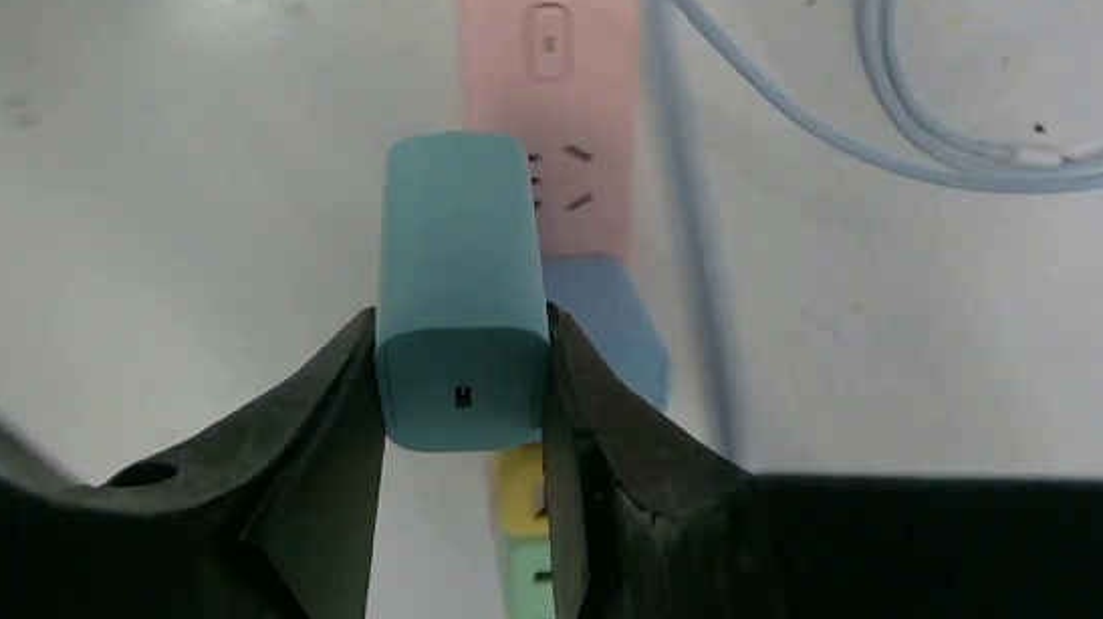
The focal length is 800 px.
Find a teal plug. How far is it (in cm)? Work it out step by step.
Location: (462, 295)
Endpoints: (380, 293), (543, 293)
Size in pixels = 543 − 380 = 163 px
Real size ≈ 2.5 cm
Distance from the camera = focal length × real size / size in pixels = 800 × 2.5 / 163 = 12.3 cm
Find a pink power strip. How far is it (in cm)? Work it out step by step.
Location: (549, 33)
Endpoints: (460, 4), (640, 4)
Size in pixels = 640 − 460 = 180 px
Real size ≈ 4.4 cm
Distance from the camera = focal length × real size / size in pixels = 800 × 4.4 / 180 = 19.6 cm
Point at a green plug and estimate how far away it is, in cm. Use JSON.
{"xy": [529, 587], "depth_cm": 3.1}
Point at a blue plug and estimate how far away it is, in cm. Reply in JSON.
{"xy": [620, 335], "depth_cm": 18.7}
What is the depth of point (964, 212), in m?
0.251
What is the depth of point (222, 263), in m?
0.244
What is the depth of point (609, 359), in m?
0.181
